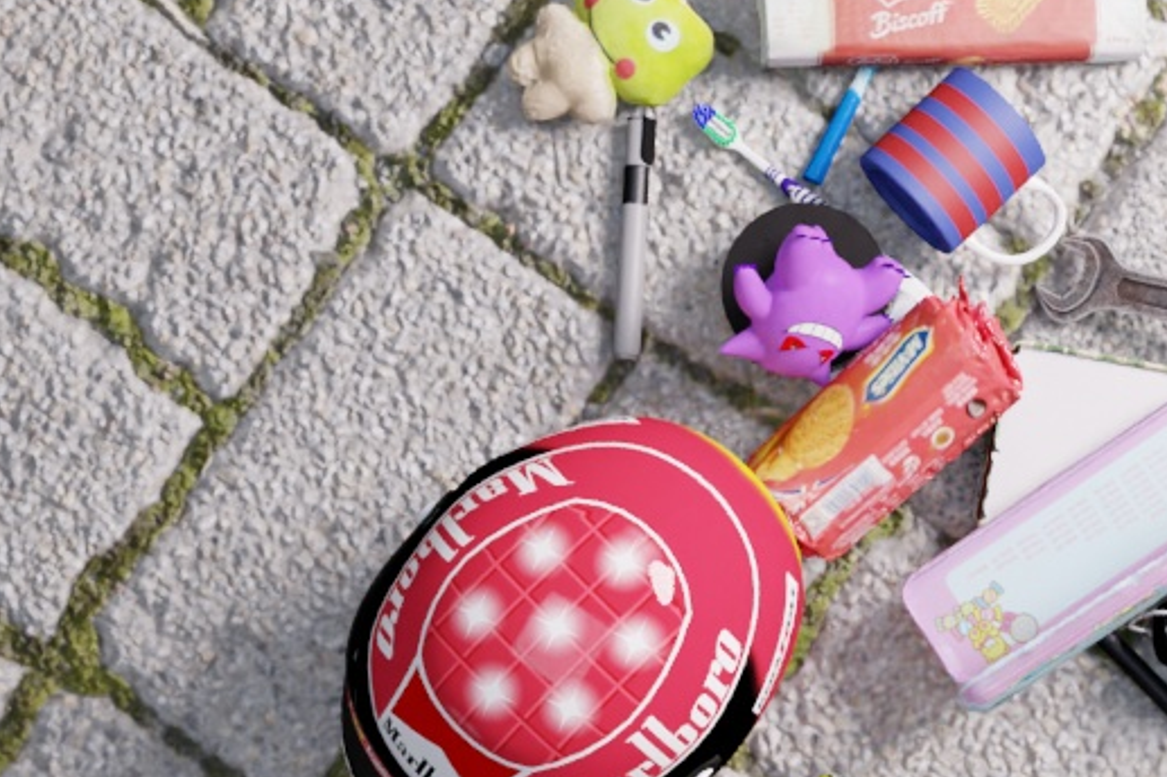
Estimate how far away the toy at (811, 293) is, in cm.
112.3
